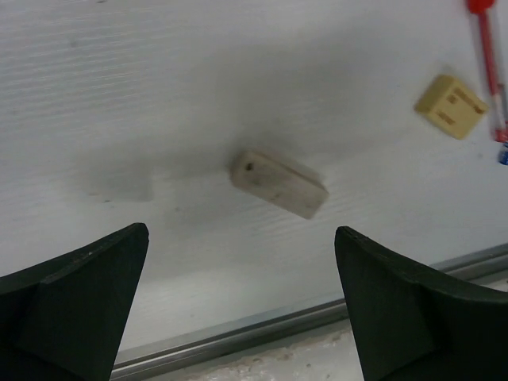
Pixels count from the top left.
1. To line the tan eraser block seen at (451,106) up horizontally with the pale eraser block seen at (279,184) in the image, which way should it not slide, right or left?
right
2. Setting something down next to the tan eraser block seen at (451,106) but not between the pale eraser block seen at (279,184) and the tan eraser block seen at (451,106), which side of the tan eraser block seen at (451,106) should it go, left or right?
right
